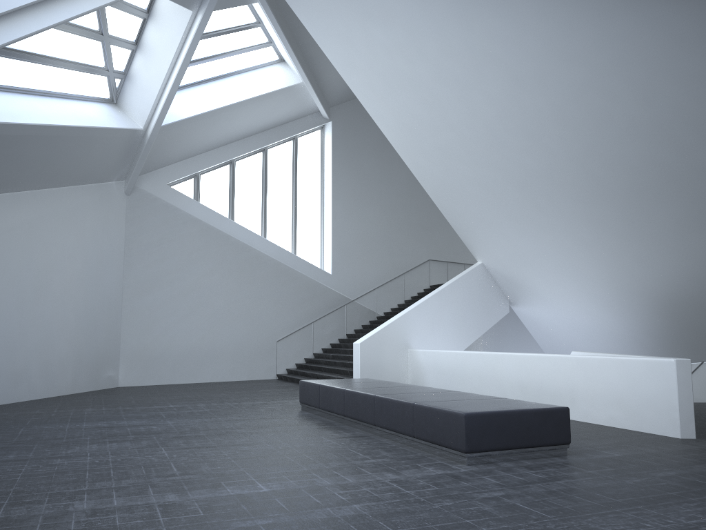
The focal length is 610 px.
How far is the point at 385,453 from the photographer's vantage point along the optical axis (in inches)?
293

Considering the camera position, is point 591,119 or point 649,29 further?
point 591,119

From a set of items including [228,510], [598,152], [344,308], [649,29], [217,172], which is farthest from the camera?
[344,308]

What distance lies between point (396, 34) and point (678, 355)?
9811 mm

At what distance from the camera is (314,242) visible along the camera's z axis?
23.0 meters

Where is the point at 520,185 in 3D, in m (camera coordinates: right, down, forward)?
(3.60, -1.70, 13.18)

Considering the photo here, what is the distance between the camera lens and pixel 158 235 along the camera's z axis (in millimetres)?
18582

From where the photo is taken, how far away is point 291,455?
7.31 m

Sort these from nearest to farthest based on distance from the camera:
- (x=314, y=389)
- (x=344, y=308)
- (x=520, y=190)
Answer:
(x=314, y=389)
(x=520, y=190)
(x=344, y=308)

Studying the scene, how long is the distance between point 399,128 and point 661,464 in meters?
10.4

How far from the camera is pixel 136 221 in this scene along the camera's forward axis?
716 inches

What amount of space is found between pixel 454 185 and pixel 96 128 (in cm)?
881

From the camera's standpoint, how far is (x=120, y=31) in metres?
14.4

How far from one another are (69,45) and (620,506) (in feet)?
44.3

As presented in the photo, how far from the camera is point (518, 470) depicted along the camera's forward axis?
6.43 meters

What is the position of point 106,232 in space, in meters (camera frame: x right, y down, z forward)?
(-6.84, -0.91, 16.96)

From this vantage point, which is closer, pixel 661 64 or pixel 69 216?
pixel 661 64

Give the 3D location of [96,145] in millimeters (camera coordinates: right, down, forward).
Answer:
(-6318, -2943, 15042)

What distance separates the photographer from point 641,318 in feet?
46.6

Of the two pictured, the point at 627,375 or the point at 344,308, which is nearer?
the point at 627,375

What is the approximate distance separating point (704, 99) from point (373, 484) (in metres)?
6.31

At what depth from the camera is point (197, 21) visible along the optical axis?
14.2 metres

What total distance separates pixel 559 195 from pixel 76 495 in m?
10.2
